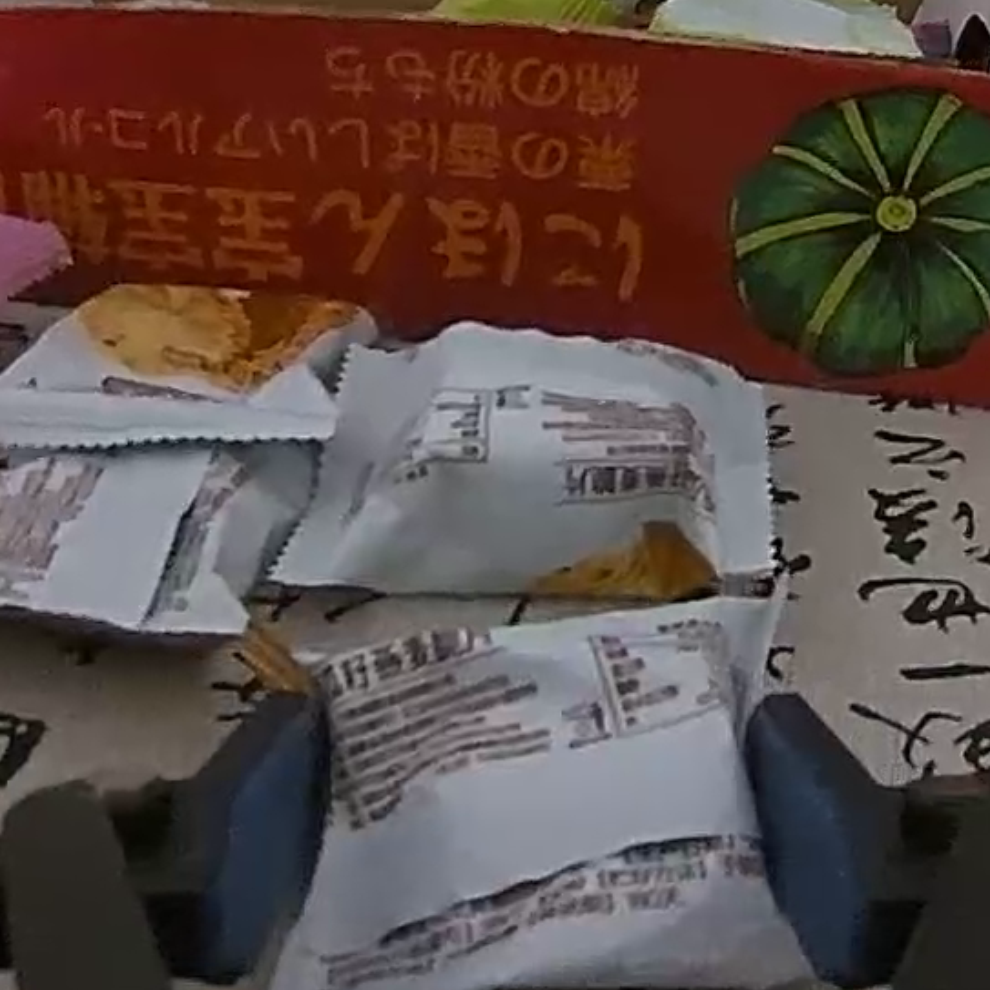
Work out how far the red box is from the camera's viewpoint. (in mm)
247 mm.
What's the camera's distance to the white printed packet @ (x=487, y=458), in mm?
198 mm.
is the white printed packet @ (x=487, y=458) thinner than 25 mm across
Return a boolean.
False
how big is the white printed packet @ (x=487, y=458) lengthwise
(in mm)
69 mm.
